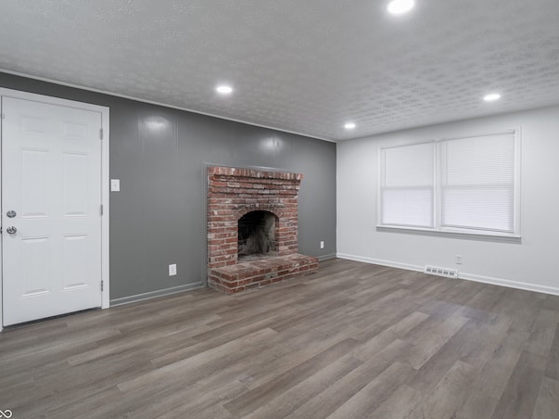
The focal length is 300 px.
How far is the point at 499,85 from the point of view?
297 centimetres

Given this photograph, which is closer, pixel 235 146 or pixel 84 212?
pixel 84 212

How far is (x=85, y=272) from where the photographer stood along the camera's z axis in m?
3.18

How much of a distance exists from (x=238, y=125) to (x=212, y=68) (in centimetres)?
181

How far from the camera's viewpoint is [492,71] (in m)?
2.64

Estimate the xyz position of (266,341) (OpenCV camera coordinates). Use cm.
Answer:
(-11, 110, 251)

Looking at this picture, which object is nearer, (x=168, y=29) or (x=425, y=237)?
(x=168, y=29)

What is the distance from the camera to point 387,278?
4.43 metres

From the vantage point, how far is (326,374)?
2.06 meters

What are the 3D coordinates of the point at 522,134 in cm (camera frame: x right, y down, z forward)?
(316, -97, 384)

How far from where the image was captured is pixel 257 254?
5.20 metres

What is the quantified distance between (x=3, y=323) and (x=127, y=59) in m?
2.59

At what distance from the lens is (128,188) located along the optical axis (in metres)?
3.42

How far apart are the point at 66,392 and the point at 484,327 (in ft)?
10.9

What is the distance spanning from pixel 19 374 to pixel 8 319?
0.99 metres

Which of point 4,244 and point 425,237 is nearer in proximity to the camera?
point 4,244

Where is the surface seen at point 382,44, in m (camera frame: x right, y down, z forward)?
(0.76, -1.22, 2.18)

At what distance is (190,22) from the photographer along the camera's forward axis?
1918 mm

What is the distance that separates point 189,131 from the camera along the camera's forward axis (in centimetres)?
390

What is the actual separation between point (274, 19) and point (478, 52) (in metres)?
1.63

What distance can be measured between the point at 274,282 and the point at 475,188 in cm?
317

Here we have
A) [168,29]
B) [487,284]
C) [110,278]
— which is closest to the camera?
[168,29]

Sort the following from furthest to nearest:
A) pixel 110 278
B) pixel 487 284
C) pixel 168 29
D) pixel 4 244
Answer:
pixel 487 284 → pixel 110 278 → pixel 4 244 → pixel 168 29
